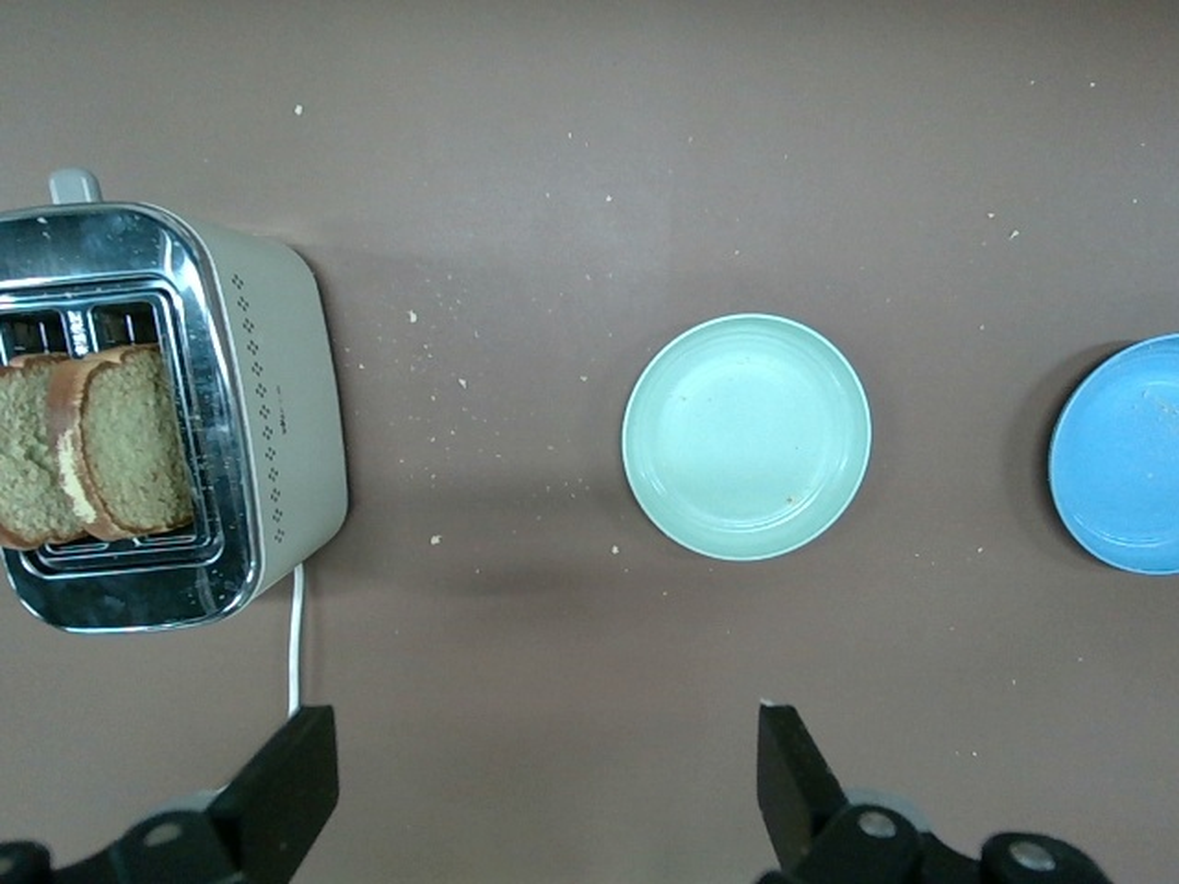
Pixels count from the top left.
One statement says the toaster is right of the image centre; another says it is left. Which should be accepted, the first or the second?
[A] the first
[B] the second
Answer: B
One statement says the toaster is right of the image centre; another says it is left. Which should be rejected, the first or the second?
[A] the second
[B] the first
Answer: B
